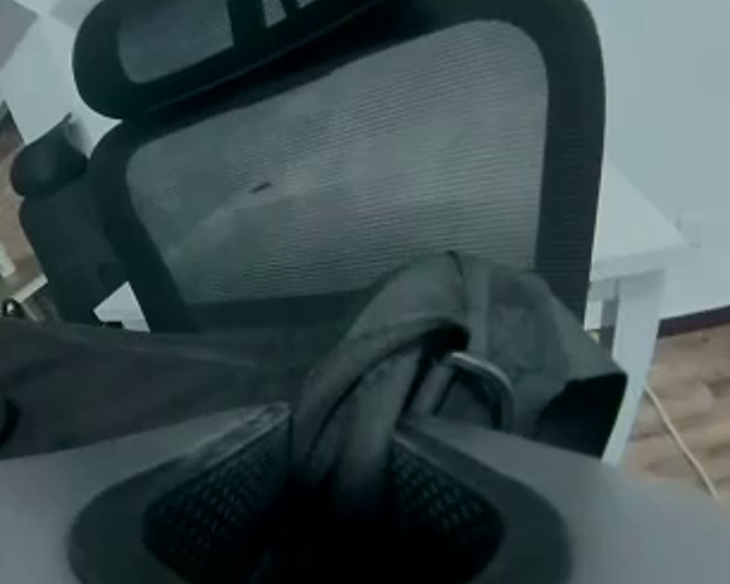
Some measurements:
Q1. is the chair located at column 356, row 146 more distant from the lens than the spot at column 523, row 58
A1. yes

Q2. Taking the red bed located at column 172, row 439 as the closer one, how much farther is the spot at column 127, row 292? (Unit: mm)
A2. I'd need a view that shows the red bed, and this one doesn't.

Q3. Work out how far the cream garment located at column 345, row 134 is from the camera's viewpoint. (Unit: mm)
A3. I can't tell, because I don't see any cream garment.

